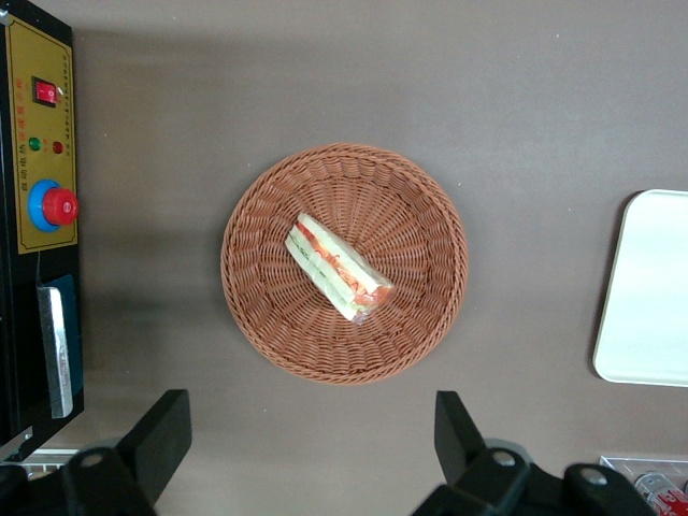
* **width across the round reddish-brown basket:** 29.1 centimeters.
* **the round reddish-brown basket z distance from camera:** 51.9 centimeters.
